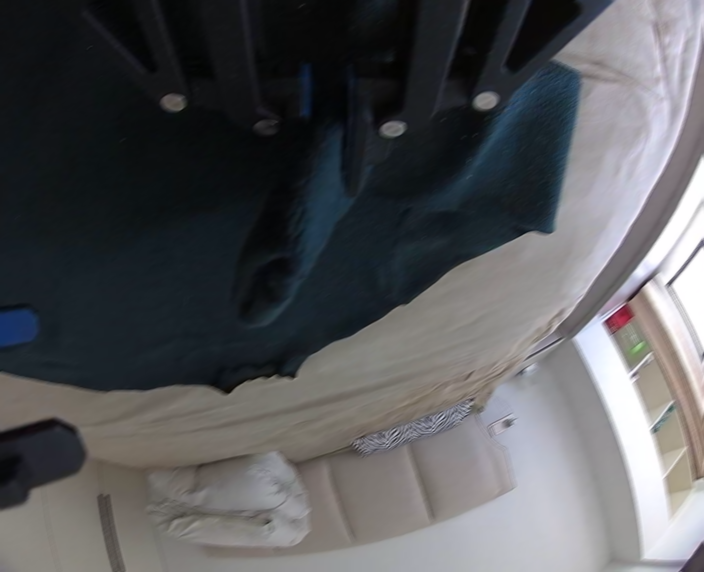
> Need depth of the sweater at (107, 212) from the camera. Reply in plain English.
Measured from the camera, the sweater at (107, 212) is 5.4 inches away.
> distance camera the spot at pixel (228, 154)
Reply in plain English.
The distance from the camera to the spot at pixel (228, 154) is 5.5 inches.
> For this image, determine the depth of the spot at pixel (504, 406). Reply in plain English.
The spot at pixel (504, 406) sits 68.3 inches from the camera.
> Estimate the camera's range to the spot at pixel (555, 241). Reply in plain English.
The distance between the lens and the spot at pixel (555, 241) is 12.9 inches.
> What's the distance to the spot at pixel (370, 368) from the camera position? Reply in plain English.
The range from the camera to the spot at pixel (370, 368) is 18.6 inches.
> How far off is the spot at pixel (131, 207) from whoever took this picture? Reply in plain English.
The estimated depth of the spot at pixel (131, 207) from the camera is 5.6 inches.
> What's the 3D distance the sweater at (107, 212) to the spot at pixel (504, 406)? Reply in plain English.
As the crow flies, the sweater at (107, 212) to the spot at pixel (504, 406) is 84.5 inches.
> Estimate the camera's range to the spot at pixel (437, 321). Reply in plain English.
The camera sees the spot at pixel (437, 321) at a depth of 15.7 inches.
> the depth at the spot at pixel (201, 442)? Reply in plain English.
The spot at pixel (201, 442) lies at roughly 25.9 inches from the camera.
